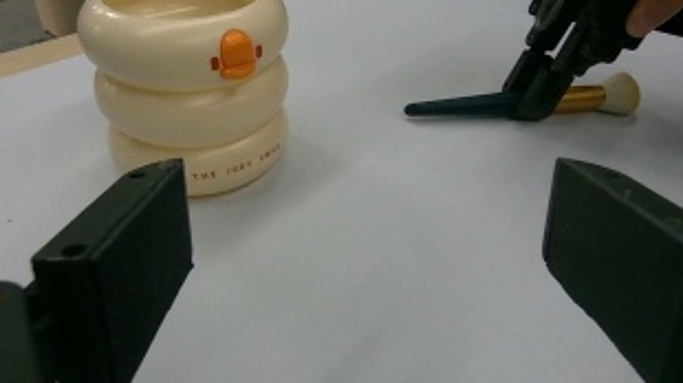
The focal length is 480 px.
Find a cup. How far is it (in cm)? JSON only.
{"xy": [183, 75], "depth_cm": 21.3}
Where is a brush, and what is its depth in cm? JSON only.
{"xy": [483, 106], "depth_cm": 34.0}
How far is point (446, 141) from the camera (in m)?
0.32
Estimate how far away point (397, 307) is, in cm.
21.3
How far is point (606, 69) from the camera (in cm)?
41.5
